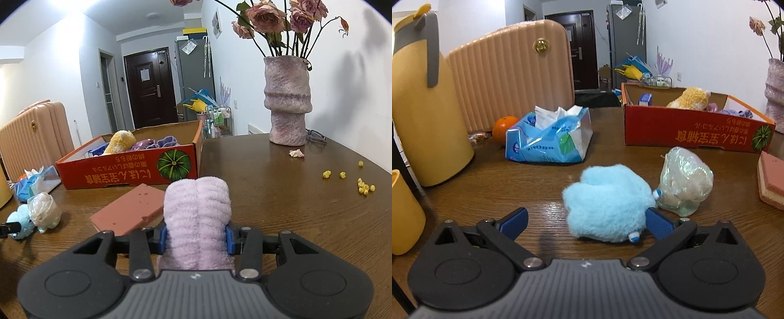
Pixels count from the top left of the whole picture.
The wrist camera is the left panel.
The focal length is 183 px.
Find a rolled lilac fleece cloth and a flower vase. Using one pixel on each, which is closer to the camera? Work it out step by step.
Rolled lilac fleece cloth: pixel (197, 216), depth: about 11.2 cm
Flower vase: pixel (288, 103), depth: about 37.9 cm
Comparison: 11.2 < 37.9
Answer: rolled lilac fleece cloth
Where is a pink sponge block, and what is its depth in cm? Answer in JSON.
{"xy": [129, 211], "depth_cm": 21.3}
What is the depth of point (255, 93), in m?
1.14
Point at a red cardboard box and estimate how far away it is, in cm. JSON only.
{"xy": [127, 169], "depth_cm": 31.8}
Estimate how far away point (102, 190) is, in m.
0.34
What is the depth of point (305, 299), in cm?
3.8
